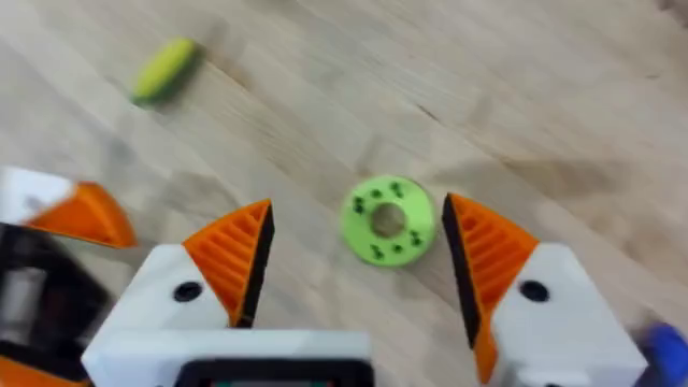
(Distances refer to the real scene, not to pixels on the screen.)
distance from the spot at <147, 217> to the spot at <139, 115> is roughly 4.7 inches
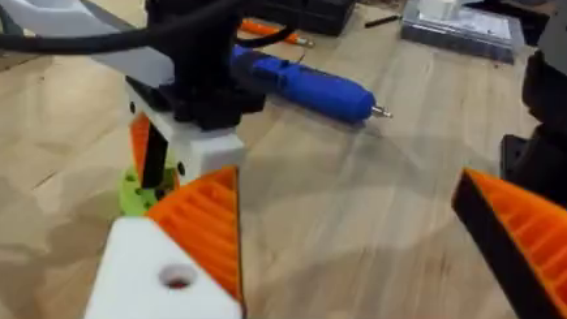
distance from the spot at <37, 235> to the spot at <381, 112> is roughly 15.7 inches
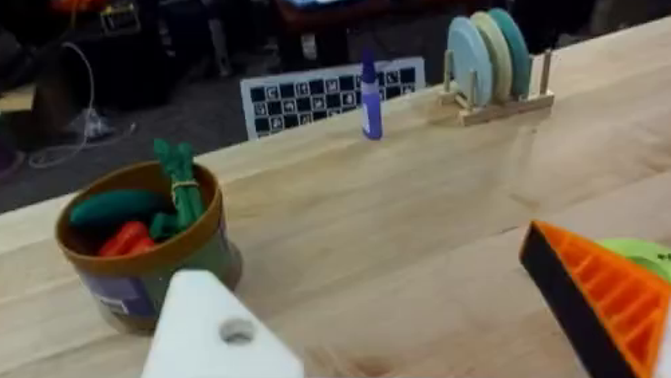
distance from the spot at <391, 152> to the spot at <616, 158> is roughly 9.6 inches
